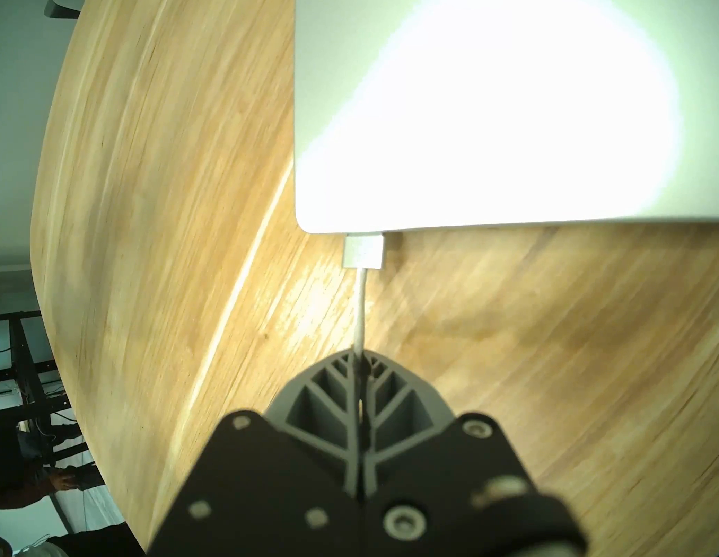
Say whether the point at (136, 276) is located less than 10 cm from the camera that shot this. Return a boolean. False
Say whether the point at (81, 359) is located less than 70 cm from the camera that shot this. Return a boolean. True
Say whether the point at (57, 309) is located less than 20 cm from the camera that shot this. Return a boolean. False
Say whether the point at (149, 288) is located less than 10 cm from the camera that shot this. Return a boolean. False
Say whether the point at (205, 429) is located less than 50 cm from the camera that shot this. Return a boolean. True
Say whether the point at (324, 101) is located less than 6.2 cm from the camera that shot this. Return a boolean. False
